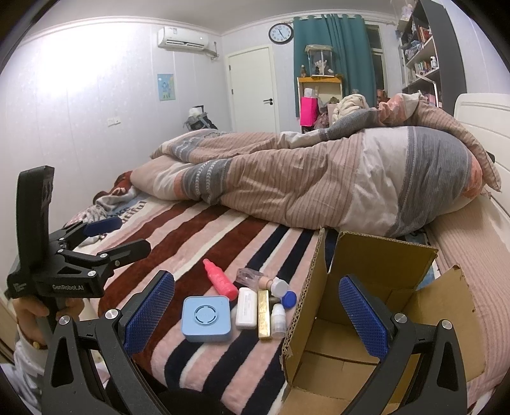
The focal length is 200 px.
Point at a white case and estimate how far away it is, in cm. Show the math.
Pixel: (246, 307)
Endpoints: (236, 308), (257, 309)
Apparent size = sqrt((257 - 236)^2 + (309 - 308)^2) = 21 px
Real size: about 3.5 cm
Depth = focal length * real size / apparent size = 200 * 3.5 / 21 = 33.3 cm
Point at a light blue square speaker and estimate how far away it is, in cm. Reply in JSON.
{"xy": [206, 318], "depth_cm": 27.8}
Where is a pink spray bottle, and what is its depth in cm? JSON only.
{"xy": [220, 281], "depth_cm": 35.1}
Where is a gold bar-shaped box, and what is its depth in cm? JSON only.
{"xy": [264, 314], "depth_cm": 29.1}
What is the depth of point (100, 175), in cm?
161.3
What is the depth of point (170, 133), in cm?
230.2
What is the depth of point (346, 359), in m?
0.210
